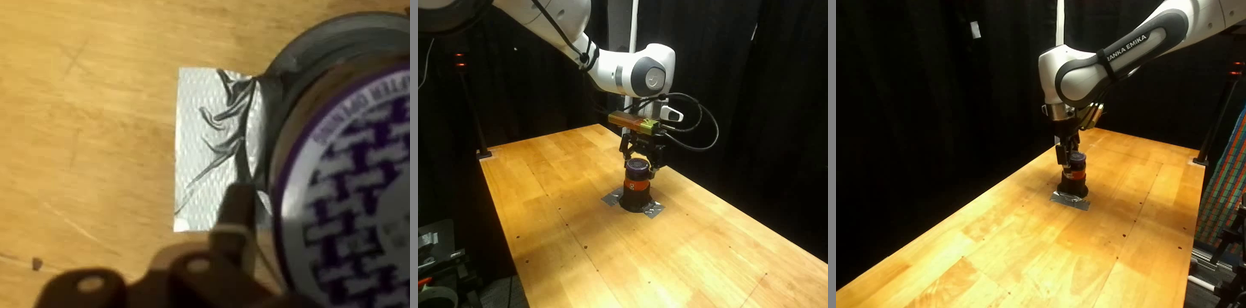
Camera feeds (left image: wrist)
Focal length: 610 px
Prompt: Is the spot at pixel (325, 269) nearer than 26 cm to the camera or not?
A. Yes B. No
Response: A

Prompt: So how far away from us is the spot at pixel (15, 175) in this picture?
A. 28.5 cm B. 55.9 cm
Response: A

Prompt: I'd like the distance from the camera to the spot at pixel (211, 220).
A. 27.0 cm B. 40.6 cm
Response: A

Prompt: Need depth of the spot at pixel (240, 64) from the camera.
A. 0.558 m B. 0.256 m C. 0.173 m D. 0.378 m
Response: B

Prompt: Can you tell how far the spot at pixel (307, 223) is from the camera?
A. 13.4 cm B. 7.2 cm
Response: A

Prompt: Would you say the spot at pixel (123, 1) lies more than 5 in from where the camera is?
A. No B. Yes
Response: B

